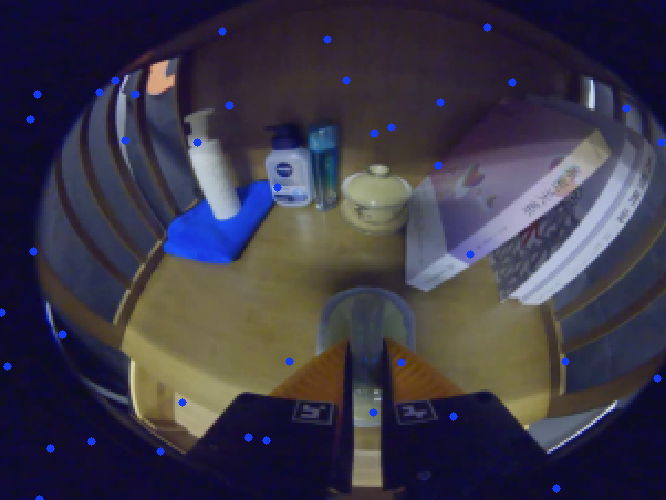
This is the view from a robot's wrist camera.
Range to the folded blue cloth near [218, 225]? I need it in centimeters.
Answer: 26.7
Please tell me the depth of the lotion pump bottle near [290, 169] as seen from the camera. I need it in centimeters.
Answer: 25.9
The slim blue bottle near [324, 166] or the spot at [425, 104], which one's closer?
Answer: spot at [425, 104]
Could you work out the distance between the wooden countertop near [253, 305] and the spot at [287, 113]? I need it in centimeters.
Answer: 25.7
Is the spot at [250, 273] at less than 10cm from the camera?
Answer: no
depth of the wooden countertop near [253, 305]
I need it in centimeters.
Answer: 20.8
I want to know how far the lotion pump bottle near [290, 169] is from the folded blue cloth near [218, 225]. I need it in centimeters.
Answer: 12.4
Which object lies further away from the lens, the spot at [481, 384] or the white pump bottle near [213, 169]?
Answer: white pump bottle near [213, 169]
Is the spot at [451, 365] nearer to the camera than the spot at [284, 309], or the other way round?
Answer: spot at [451, 365]
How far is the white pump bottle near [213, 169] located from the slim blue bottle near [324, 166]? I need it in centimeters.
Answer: 14.5
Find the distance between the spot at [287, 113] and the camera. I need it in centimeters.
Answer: 22.5
